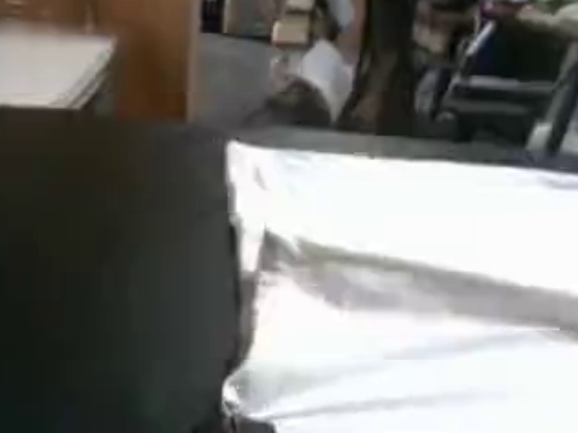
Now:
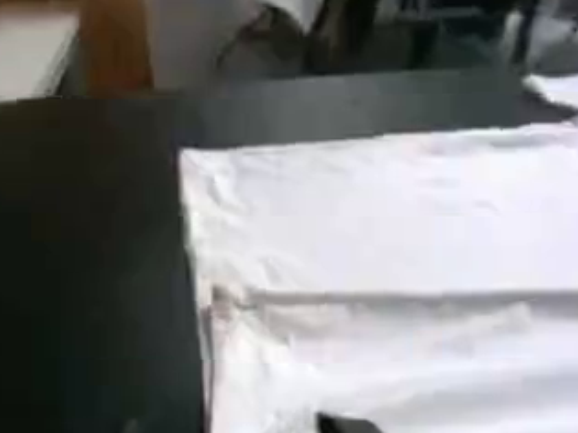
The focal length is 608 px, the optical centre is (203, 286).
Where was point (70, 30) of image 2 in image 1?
[104, 54]
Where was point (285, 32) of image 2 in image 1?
[309, 108]
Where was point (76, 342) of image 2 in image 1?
out of view
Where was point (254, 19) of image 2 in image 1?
[282, 90]
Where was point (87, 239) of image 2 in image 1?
[98, 282]
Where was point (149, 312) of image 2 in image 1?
[181, 408]
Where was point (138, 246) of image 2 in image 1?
[170, 304]
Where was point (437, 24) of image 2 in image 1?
[481, 117]
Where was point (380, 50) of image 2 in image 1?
[418, 134]
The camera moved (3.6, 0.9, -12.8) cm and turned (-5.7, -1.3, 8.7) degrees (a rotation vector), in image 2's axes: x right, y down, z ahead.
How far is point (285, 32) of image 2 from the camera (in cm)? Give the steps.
Same point in image 1: (309, 108)
Lens distortion: small
With the camera's turn undone = (309, 108) rotated by (5.7, 1.3, -8.7) degrees = (293, 24)
Disparity in x = 293 - 285 = 8 px, too small to triangulate
Depth by eye ~ 401.6 cm
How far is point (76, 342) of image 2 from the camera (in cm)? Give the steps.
Same point in image 1: out of view, so can't triangulate
Depth by eye ~ 35.9 cm
